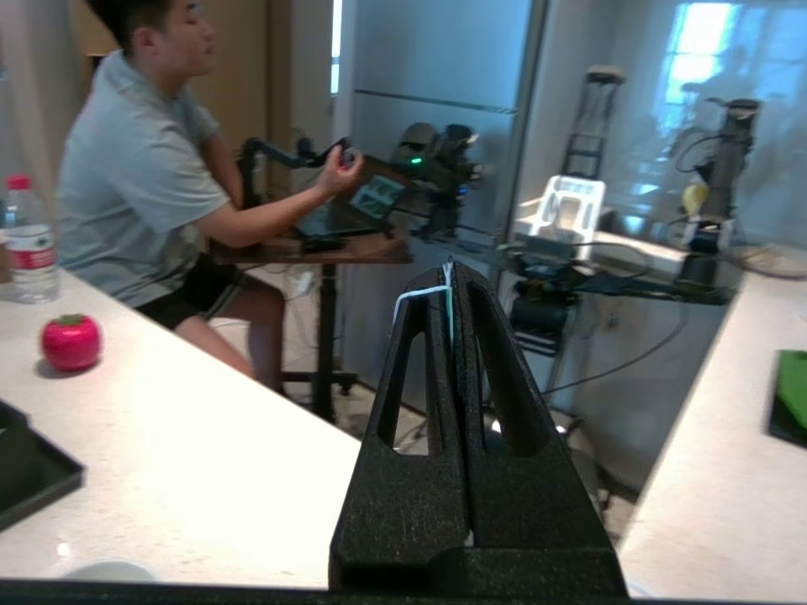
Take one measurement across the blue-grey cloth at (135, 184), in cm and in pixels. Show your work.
Real size ~ 33.5 cm
Opposite edges: (65, 146), (197, 219)
Apparent size = sqrt((197 - 65)**2 + (219 - 146)**2) = 151 px
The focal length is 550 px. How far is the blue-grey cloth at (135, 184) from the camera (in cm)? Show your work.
Depth = focal length * real size / apparent size = 550 * 33.5 / 151 = 122.0 cm
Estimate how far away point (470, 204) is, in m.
1.713
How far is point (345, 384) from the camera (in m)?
2.038
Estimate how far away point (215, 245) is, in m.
1.440
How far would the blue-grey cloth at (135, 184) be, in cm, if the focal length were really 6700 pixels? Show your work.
Depth = focal length * real size / apparent size = 6700 * 33.5 / 151 = 1486.4 cm
